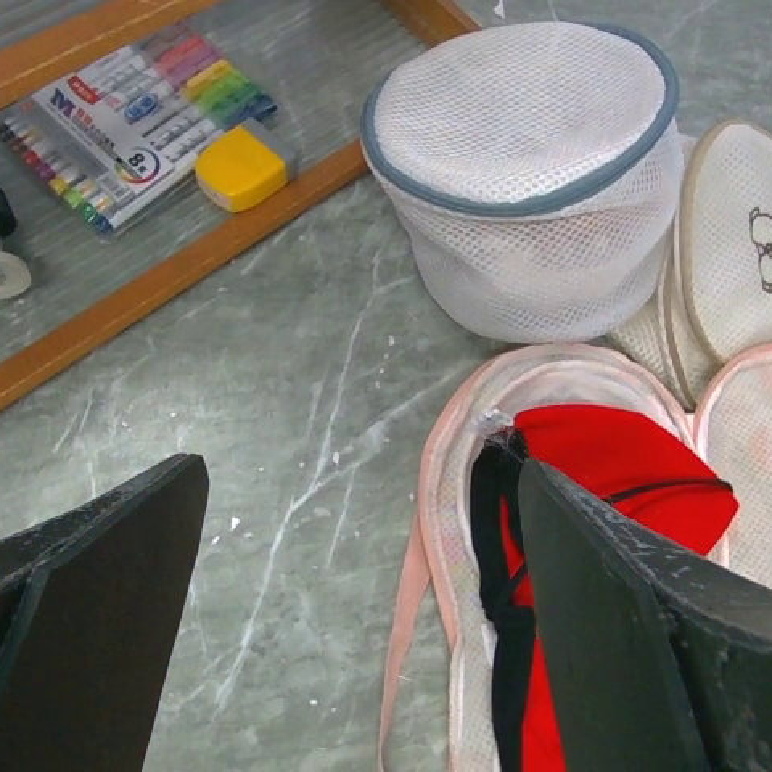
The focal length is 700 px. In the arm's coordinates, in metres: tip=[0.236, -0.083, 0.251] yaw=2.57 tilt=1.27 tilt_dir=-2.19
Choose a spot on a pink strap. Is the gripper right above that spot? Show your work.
Pink strap: at (414, 586)
Where the gripper would land: (303, 588)
Offset right in the picture ≈ 0.061 m
Offset up in the picture ≈ 0.003 m
Picture right, in the arm's axes = (cos(yaw), sin(yaw)) = (cos(2.57), sin(2.57)) = (-0.841, 0.541)
Picture up, in the arm's axes = (-sin(yaw), cos(yaw)) = (-0.541, -0.841)
Move = offset right * picture right + offset up * picture up = 0.061 * (-0.841, 0.541) + 0.003 * (-0.541, -0.841) = (-0.053, 0.030) m
New position = tip + move = (0.236, -0.083) + (-0.053, 0.030) = (0.183, -0.053) m
Length of the move = sqrt((-0.053)^2 + 0.030^2) = 0.061 m
Lined up (within 0.02 m)? 0.061 >= 0.02, so no
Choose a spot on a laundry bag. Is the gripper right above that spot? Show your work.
Laundry bag: at (518, 132)
Where the gripper would land: (303, 588)
Offset right in the picture ≈ 0.094 m
Offset up in the picture ≈ 0.224 m
Picture right, in the arm's axes = (cos(yaw), sin(yaw)) = (cos(2.57), sin(2.57)) = (-0.841, 0.541)
Picture up, in the arm's axes = (-sin(yaw), cos(yaw)) = (-0.541, -0.841)
Move = offset right * picture right + offset up * picture up = 0.094 * (-0.841, 0.541) + 0.224 * (-0.541, -0.841) = (-0.200, -0.138) m
New position = tip + move = (0.236, -0.083) + (-0.200, -0.138) = (0.036, -0.221) m
Length of the move = sqrt((-0.200)^2 + (-0.138)^2) = 0.243 m
Lined up (within 0.02 m)? 0.243 >= 0.02, so no
